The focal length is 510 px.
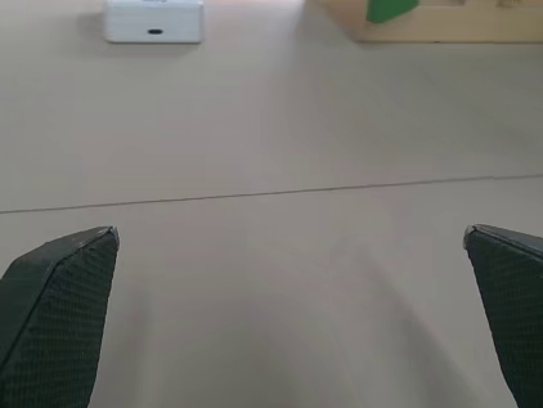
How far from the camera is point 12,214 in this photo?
170mm

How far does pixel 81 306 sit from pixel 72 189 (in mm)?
117

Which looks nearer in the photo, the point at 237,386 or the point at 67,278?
the point at 67,278

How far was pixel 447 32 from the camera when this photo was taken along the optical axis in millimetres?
368

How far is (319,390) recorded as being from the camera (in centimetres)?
12.5

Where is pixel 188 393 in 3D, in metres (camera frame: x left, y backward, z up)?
(0.020, -0.120, -0.046)

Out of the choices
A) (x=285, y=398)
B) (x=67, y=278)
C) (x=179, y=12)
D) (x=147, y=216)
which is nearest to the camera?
(x=67, y=278)

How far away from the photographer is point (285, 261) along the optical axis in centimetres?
16.4

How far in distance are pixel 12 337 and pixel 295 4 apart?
1.370 feet

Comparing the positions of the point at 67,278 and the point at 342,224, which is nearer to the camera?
the point at 67,278

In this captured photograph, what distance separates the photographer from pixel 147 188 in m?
0.19

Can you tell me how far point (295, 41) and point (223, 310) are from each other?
25.4 centimetres

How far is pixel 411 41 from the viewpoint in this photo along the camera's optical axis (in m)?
0.37

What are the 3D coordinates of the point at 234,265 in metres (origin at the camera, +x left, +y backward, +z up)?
(0.012, -0.159, -0.020)

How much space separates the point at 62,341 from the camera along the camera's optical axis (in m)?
0.07

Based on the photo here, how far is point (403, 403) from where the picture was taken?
4.88 inches

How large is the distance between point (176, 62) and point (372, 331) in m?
0.22

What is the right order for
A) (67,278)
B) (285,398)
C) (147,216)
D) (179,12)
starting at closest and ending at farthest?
(67,278)
(285,398)
(147,216)
(179,12)

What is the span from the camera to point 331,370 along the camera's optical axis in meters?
0.13

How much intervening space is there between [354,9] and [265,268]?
0.849 ft

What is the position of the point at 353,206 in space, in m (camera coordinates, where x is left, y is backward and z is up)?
(-0.031, -0.194, -0.001)

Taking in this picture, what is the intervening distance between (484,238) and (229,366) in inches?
2.70

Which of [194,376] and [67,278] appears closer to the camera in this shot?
[67,278]
